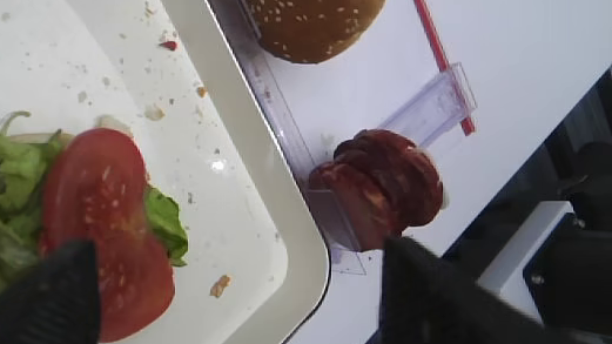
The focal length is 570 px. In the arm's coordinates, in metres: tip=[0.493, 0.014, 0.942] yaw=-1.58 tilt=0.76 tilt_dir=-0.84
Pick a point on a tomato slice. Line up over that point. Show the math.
Tomato slice: pixel (93, 191)
Going straight down, the gripper lands at: (28, 245)
Error right in the image ≈ 0.011 m
Error up in the image ≈ 0.021 m
Image right, in the arm's axes = (cos(yaw), sin(yaw)) = (cos(-1.58), sin(-1.58)) = (-0.009, -1.000)
Image up, in the arm's axes = (-sin(yaw), cos(yaw)) = (1.000, -0.009)
Move = error right × image right + error up × image up = 0.011 × (-0.009, -1.000) + 0.021 × (1.000, -0.009) = (0.021, -0.011) m
Target = tip + move = (0.493, 0.014) + (0.021, -0.011) = (0.514, 0.003) m
Distance to move = √(0.021² + (-0.011)²) = 0.024 m
Lined up before the move (within 0.02 m)? 0.024 ≥ 0.02, so no
